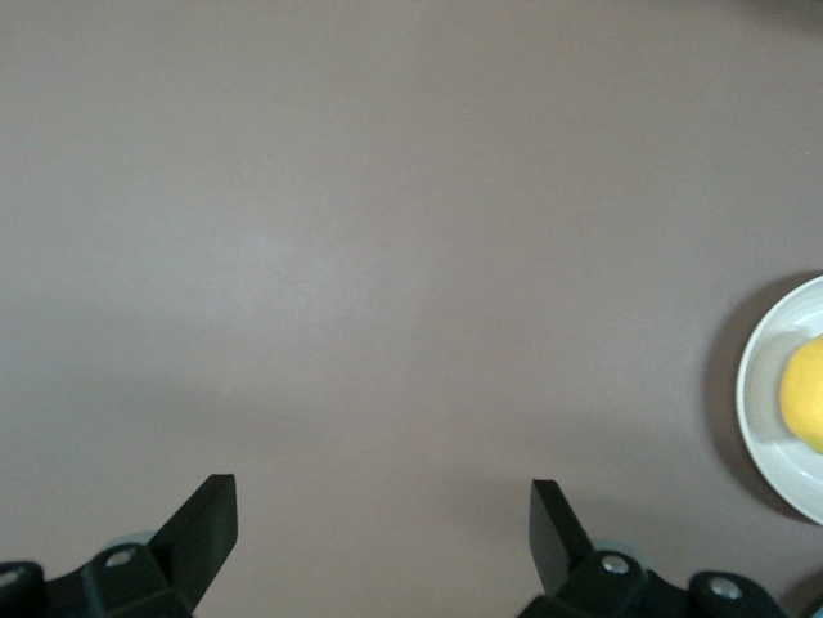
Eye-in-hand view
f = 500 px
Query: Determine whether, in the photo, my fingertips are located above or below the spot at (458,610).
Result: Above.
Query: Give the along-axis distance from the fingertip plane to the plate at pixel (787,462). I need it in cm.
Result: 20.6 centimetres.
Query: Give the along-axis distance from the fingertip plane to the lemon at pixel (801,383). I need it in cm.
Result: 18.4 centimetres.
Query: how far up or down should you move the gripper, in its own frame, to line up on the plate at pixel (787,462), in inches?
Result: 2.7 inches down.
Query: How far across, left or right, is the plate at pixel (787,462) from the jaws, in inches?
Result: 11.5 inches right.
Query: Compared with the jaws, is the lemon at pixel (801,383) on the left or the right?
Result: Right.
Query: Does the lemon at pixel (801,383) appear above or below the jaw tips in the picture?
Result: Above.
